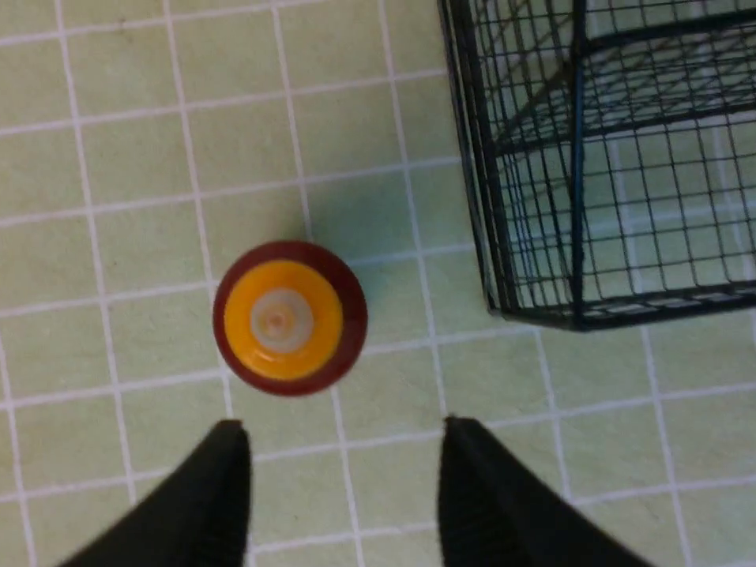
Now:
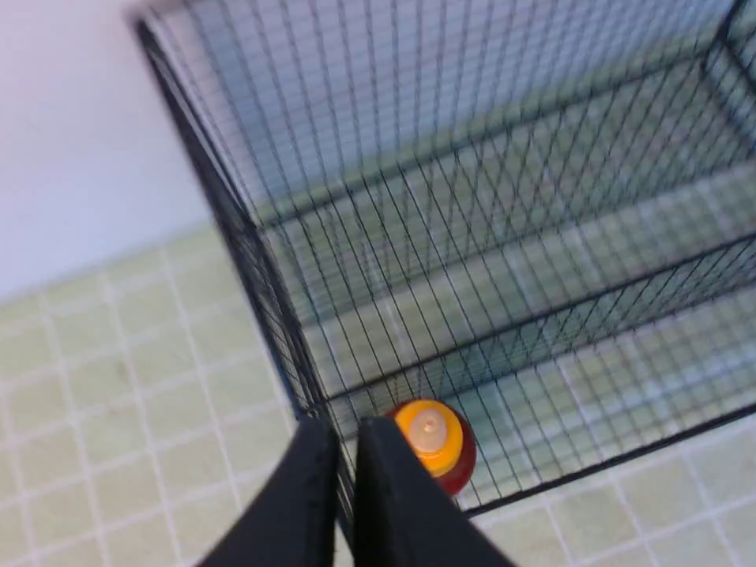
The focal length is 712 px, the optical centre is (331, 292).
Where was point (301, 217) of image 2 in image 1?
out of view
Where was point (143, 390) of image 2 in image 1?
[179, 12]
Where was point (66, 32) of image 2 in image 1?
out of view
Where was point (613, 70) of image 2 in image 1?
out of view
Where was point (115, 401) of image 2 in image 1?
[133, 19]
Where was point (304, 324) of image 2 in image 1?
out of view
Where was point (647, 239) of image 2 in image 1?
out of view
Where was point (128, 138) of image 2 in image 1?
out of view
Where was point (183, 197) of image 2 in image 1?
out of view
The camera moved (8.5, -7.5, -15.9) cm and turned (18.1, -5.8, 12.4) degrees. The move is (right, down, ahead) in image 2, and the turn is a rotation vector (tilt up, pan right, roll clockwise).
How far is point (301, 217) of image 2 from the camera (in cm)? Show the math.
In image 1: out of view, so can't triangulate
Depth: about 52.9 cm
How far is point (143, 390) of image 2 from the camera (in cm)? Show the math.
In image 1: (179, 12)
Lens distortion: small
With the camera's turn undone = (179, 12) rotated by (-18.1, 5.8, -12.4) degrees = (231, 279)
Disparity in y = 279 - 390 = -111 px
Pixels from centre = 279 - 292 = -13 px
Depth = (focal length * move down - pixels from centre * move ahead) / disparity = (712 * (-7.5) - (-13) * (-15.9)) / (-111) = (-5340 - 206.7) / (-111) = -5546.7 / (-111) = 50.0 cm
